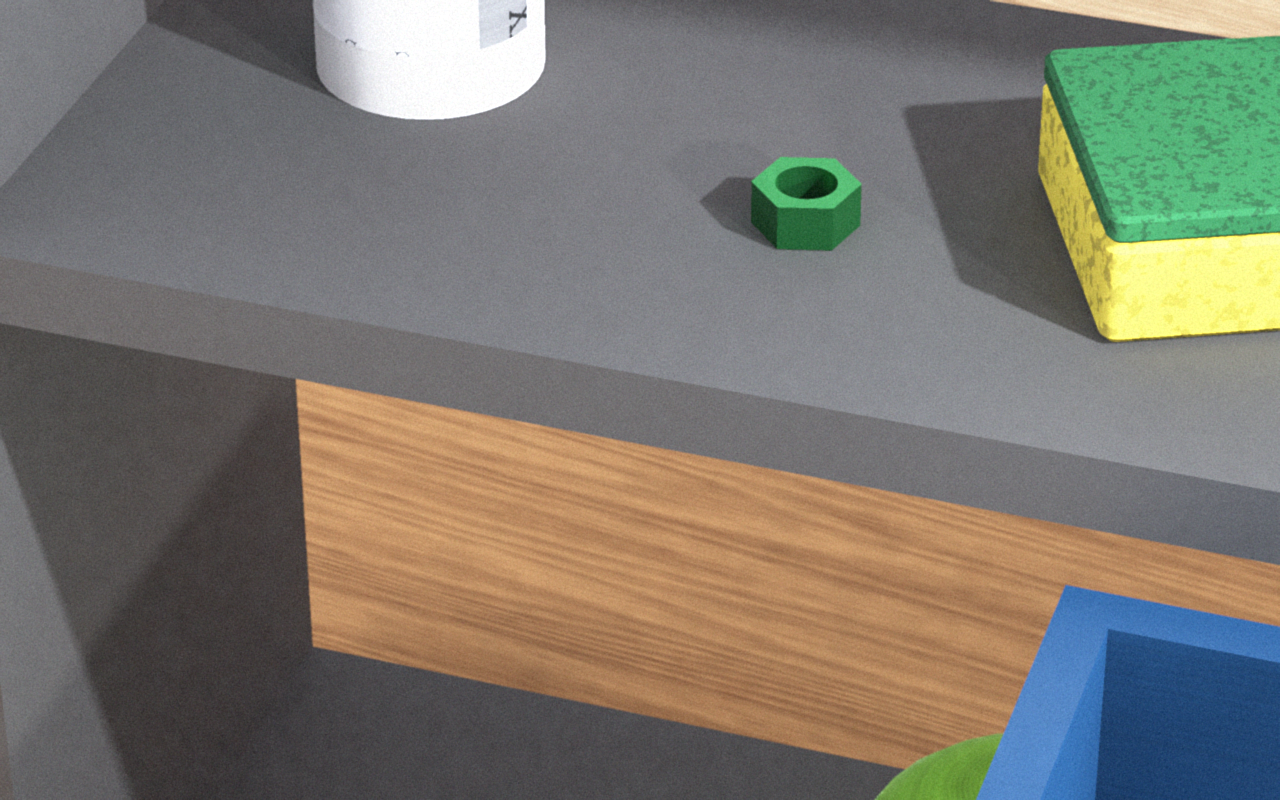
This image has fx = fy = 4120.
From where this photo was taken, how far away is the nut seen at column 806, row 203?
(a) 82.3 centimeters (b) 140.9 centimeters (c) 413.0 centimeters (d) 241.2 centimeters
a
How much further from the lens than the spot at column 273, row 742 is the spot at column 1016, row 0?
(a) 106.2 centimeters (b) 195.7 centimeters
b
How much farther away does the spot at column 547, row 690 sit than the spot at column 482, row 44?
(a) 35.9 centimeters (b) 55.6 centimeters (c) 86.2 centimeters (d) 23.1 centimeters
d
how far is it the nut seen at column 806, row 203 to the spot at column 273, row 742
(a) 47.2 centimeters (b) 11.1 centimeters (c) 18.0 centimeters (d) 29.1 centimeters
d
